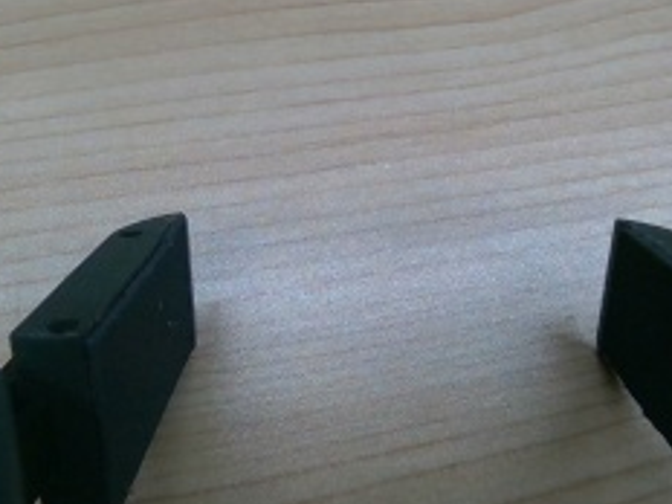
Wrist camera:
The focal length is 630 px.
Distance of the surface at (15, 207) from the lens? 12.4 cm
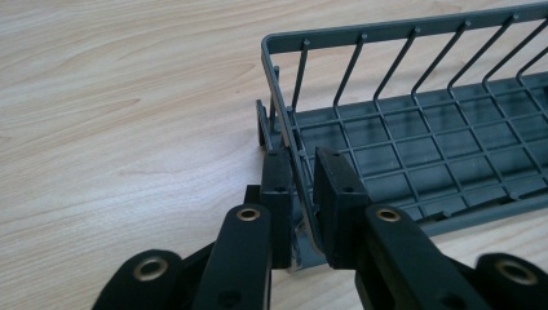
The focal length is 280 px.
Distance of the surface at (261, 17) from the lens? 26.8 cm
